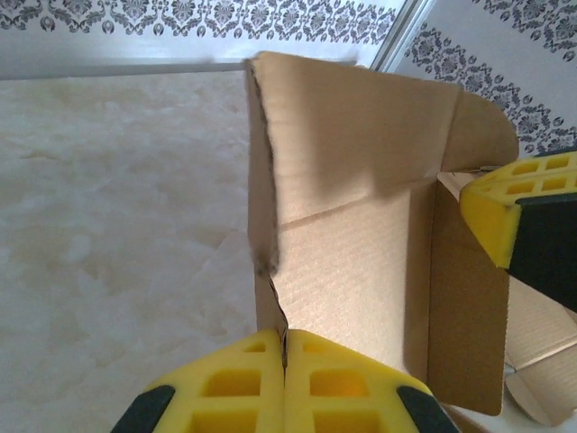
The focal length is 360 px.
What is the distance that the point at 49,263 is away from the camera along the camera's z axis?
0.25 m

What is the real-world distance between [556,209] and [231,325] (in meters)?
0.21

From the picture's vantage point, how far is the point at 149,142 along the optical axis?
1.193ft

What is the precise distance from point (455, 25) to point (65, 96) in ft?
2.13

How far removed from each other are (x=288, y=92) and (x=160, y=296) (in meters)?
0.21

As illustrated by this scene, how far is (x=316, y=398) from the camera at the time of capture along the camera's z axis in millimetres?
60

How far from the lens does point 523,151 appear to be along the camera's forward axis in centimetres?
60.9

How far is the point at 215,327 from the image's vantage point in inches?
10.35

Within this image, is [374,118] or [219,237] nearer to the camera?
[374,118]

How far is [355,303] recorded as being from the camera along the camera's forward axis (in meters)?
0.14

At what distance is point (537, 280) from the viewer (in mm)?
145

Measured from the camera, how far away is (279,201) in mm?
101

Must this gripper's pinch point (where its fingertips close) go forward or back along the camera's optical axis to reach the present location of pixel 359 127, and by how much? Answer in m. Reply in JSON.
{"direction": "forward", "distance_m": 0.027}

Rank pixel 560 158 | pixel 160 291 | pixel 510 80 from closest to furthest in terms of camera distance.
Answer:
pixel 560 158 → pixel 160 291 → pixel 510 80

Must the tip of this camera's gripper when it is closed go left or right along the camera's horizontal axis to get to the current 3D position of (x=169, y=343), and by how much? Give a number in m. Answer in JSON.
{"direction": "left", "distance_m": 0.079}

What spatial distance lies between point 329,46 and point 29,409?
64.7cm

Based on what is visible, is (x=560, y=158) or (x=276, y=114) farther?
(x=560, y=158)

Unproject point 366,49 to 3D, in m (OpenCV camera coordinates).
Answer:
(0.167, -0.339, 0.702)

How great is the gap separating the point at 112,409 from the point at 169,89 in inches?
13.91

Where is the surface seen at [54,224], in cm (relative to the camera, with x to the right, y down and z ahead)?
(-17.6, 0.4, 27.1)

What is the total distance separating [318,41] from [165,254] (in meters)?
0.49

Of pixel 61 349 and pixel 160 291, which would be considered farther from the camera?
pixel 160 291

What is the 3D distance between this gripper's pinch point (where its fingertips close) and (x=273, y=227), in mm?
33

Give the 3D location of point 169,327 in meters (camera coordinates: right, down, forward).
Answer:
(-0.081, 0.076, 0.251)

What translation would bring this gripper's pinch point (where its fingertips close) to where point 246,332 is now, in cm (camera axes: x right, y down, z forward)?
(-2.8, 5.1, 17.5)

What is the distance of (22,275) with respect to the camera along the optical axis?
0.24 metres

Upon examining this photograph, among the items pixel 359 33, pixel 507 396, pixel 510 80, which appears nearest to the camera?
pixel 507 396
